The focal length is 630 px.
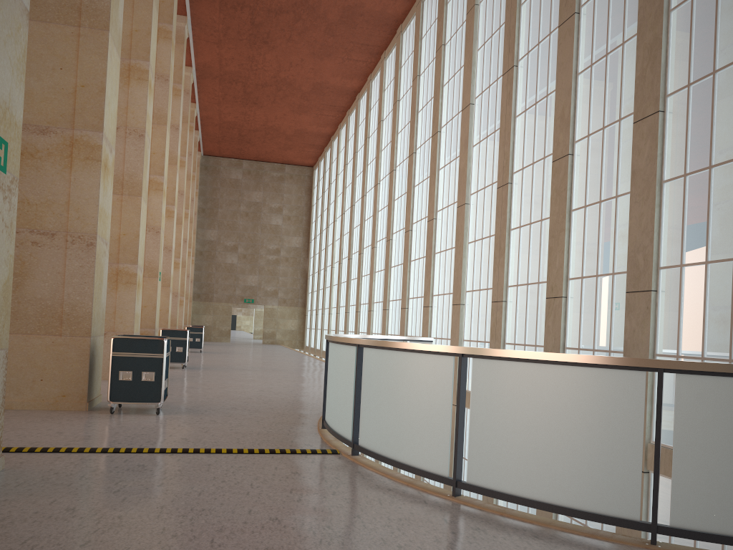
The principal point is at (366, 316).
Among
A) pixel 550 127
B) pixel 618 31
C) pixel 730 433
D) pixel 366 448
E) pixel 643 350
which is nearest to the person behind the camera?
pixel 730 433

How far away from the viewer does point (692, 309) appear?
37.3 feet

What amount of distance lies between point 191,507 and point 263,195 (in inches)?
2211

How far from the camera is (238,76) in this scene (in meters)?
39.8

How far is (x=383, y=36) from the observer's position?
110 ft

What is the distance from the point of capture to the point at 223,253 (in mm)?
59528

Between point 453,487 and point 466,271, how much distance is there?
1522 cm

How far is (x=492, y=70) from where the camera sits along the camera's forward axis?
20678mm

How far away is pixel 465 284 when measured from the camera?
2197cm

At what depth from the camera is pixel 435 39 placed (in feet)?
87.7

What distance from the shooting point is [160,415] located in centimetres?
1252

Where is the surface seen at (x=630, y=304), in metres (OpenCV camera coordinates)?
(5.36, -0.24, 12.87)

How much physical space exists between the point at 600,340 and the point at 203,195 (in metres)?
50.9

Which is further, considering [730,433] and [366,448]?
[366,448]

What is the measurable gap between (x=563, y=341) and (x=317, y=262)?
42.0 meters

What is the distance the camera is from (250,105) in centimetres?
4496

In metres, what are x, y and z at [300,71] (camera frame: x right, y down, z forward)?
(-4.02, -14.88, 38.43)

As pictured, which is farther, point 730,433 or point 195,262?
point 195,262

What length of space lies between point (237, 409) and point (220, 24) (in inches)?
1025

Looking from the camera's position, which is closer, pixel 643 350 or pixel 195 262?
pixel 643 350

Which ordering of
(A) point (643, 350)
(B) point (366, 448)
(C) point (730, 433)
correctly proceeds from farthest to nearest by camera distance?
(A) point (643, 350) > (B) point (366, 448) > (C) point (730, 433)

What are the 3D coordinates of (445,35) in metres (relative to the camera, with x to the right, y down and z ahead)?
(3.17, -11.27, 25.40)

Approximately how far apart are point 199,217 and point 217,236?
2.44 m
